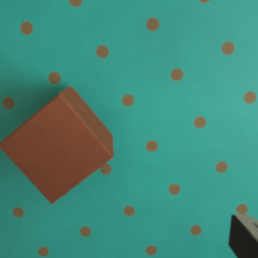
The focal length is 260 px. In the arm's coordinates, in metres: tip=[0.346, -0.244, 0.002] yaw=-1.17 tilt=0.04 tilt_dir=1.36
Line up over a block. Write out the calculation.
Block: pixel (60, 145)
Going straight down, the gripper lands at: (109, 177)
Gap right in the picture ≈ -0.020 m
Gap up in the picture ≈ 0.028 m
Picture right, in the arm's axes = (cos(yaw), sin(yaw)) = (cos(-1.17), sin(-1.17)) = (0.390, -0.921)
Picture up, in the arm's axes = (-sin(yaw), cos(yaw)) = (0.921, 0.390)
Move = gap right × picture right + gap up × picture up = -0.020 × (0.390, -0.921) + 0.028 × (0.921, 0.390) = (0.018, 0.029) m
Target = tip + move = (0.346, -0.244) + (0.018, 0.029) = (0.364, -0.215) m
Length of the move = √(0.018² + 0.029²) = 0.034 m
Lined up before moving (within 0.02 m)? 0.034 ≥ 0.02, so no
